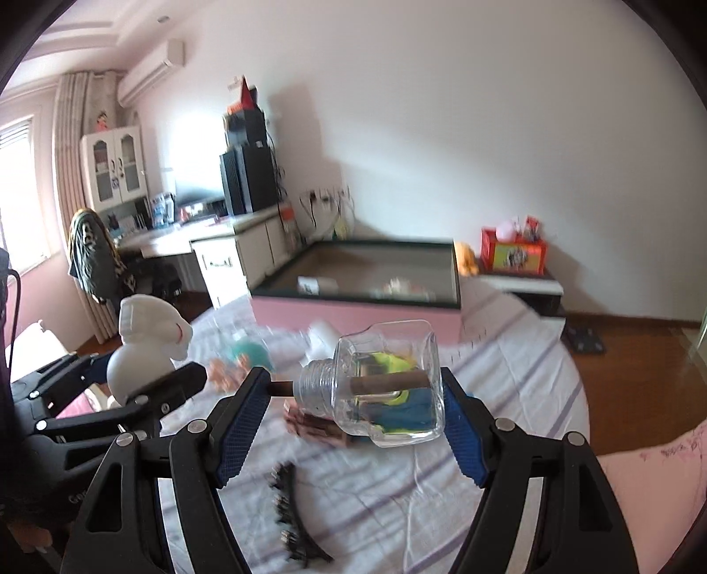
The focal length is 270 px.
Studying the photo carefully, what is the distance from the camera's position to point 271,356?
32.0cm

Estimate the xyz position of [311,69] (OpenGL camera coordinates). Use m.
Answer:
(-0.208, 1.304, -1.096)

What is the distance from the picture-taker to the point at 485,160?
1.122 m

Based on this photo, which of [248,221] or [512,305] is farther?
[248,221]

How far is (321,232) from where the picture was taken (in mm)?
1539

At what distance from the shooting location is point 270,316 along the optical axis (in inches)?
14.59

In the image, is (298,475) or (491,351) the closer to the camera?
(298,475)

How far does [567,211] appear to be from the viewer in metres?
1.080

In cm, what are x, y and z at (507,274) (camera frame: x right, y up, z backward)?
(75.1, 13.4, -113.4)

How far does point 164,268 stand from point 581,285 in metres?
2.753

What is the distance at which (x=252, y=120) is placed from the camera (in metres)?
1.127

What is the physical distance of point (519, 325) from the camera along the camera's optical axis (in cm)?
31.2

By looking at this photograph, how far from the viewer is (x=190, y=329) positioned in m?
0.154

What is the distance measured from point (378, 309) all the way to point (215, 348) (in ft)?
0.733

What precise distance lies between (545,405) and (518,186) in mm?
1358

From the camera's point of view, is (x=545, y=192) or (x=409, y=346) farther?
(x=545, y=192)

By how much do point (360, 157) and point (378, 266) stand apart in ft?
3.425

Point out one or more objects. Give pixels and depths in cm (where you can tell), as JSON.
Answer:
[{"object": "clear glass bottle", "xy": [389, 382]}, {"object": "pink-sided box", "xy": [358, 316], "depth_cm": 32.3}]
